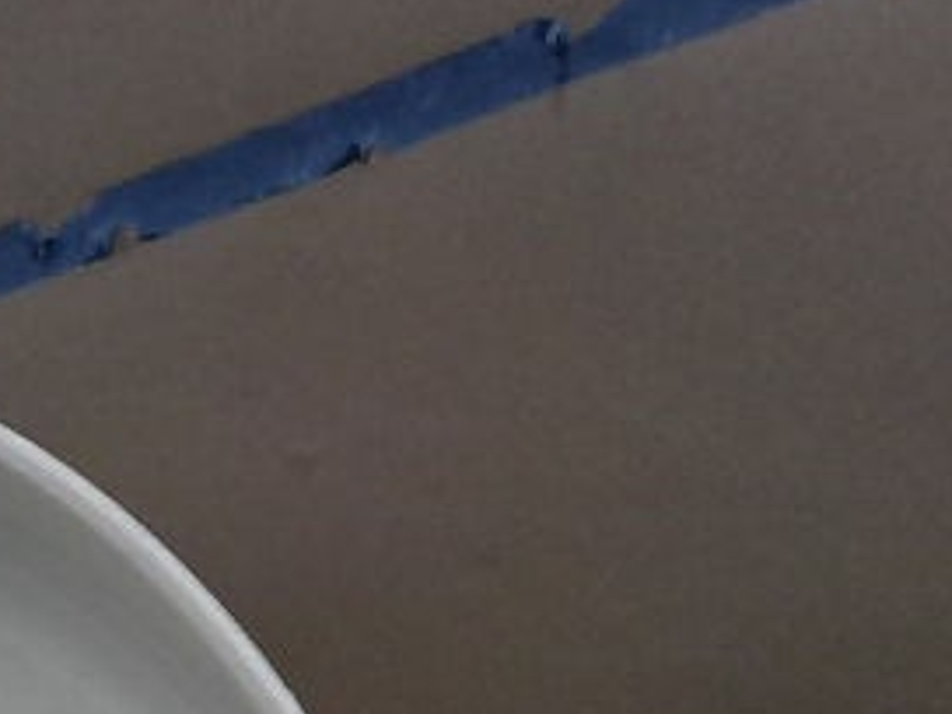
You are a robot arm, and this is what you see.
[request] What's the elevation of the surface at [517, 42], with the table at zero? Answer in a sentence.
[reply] It's 0.0 centimetres up.
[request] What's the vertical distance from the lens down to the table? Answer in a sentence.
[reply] The camera is at 20.2 centimetres.
